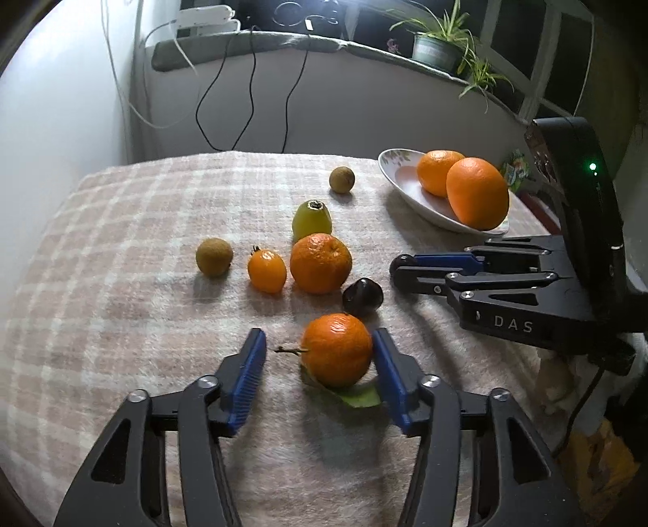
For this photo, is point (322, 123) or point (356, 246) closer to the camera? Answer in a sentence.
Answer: Point (356, 246) sits closer.
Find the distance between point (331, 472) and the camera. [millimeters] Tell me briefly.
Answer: About 91 mm from the camera.
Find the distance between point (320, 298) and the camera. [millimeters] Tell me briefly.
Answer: 164 mm.
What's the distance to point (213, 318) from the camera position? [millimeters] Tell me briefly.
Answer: Roughly 140 mm from the viewpoint.
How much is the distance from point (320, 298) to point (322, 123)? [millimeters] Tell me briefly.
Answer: Approximately 529 mm.
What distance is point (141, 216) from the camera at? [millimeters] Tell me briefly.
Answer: Estimated at 189 mm.
